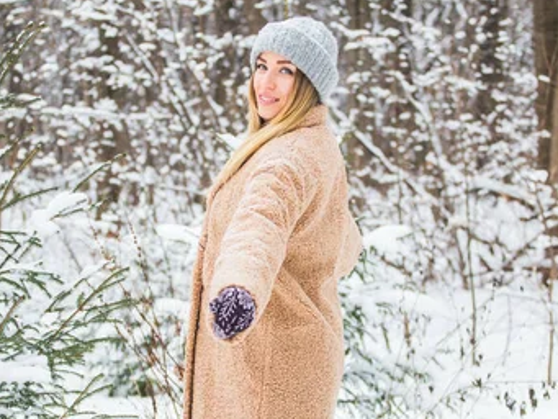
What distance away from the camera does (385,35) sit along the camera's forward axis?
392 inches

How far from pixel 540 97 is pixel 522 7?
10.6 m

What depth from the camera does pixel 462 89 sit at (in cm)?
1166

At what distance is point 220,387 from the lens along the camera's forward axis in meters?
2.26

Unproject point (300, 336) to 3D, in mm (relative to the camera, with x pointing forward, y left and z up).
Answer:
(2222, -53, -316)

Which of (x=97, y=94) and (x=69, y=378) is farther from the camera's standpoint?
(x=97, y=94)

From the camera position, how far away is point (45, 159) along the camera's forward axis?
1111 centimetres

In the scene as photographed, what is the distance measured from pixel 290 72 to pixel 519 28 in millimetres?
19417

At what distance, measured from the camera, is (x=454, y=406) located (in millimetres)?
5179

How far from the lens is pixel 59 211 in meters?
2.70

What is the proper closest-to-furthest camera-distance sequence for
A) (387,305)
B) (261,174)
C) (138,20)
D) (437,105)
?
(261,174), (387,305), (138,20), (437,105)

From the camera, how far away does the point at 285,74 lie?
7.93 feet

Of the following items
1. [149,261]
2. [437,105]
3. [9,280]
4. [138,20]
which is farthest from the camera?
[437,105]

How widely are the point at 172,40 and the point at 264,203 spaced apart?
7483 millimetres

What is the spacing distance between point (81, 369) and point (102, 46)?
4863mm

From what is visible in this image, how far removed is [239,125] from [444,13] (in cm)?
968

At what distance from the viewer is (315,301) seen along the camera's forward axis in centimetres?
229

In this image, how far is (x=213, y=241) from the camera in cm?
234

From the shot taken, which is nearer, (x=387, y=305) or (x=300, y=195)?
(x=300, y=195)

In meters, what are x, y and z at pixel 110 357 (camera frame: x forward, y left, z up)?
(6.12, 1.17, -1.02)

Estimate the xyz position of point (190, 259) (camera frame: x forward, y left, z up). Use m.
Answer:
(4.77, 0.47, -0.27)

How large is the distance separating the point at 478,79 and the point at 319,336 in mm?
11019

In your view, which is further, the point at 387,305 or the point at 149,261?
the point at 149,261
